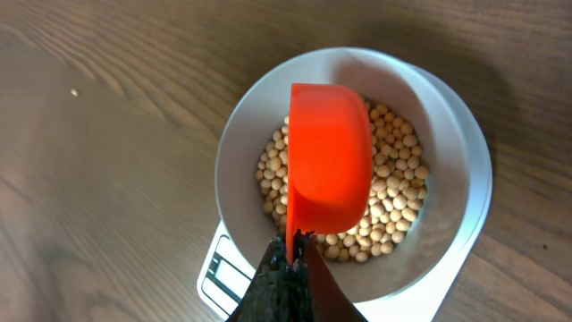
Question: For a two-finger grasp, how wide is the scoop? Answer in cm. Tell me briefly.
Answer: That'd be about 2.9 cm.

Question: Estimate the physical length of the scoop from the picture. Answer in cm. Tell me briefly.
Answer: I'd guess 5.4 cm.

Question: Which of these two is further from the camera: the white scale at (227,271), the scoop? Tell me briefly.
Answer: the white scale

